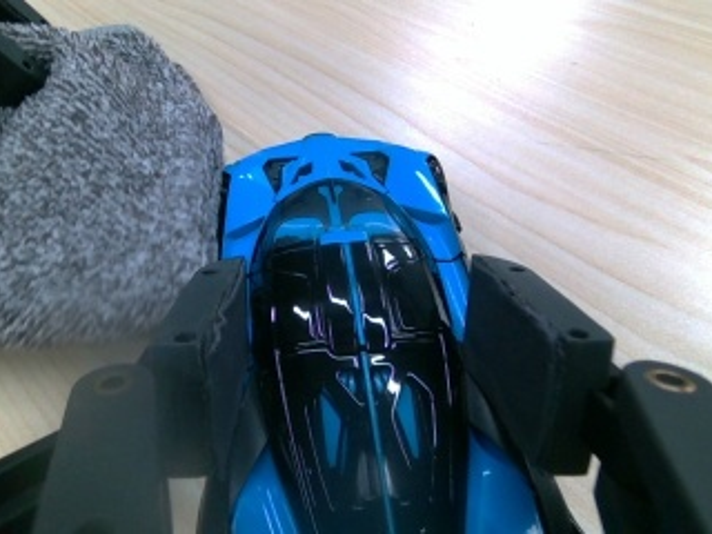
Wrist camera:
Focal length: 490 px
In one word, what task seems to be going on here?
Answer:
Cleaning
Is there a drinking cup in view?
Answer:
No, there isn't.
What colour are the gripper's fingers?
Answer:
Black
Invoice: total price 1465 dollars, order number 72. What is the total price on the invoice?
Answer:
The total price is 1465 dollars.
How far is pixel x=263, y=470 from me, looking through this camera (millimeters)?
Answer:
75 mm.
